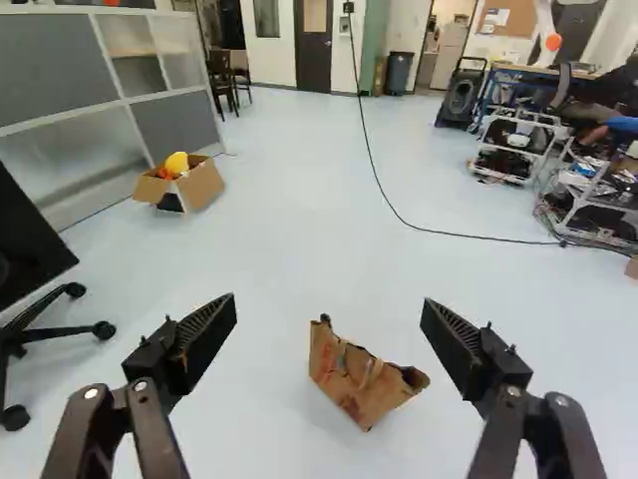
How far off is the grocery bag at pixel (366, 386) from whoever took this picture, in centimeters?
72.1 centimeters
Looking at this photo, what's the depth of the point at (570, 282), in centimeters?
134.6 centimeters
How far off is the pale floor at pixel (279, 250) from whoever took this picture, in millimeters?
1467 millimeters
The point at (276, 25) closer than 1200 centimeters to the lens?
yes
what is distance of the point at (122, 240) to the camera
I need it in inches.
58.9 inches
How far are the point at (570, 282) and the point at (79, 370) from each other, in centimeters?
243.3 centimeters
